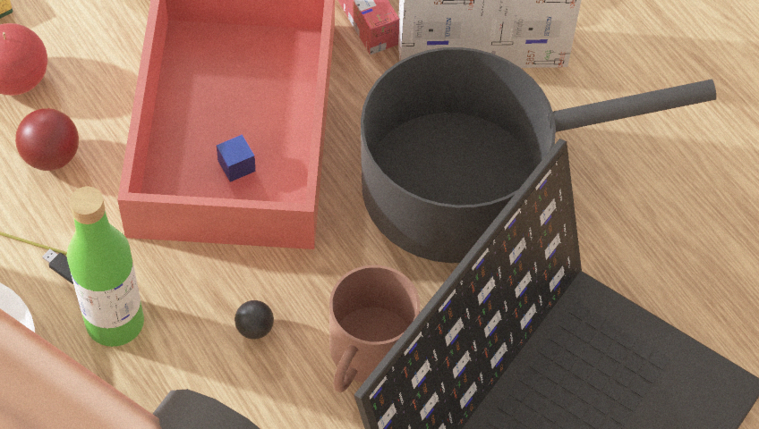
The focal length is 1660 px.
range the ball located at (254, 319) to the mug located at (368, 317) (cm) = 12
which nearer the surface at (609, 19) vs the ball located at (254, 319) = ball located at (254, 319)
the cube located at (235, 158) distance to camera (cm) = 176
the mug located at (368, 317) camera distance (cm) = 170
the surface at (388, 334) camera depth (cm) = 169
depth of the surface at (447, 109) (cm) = 183
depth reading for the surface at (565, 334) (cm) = 168
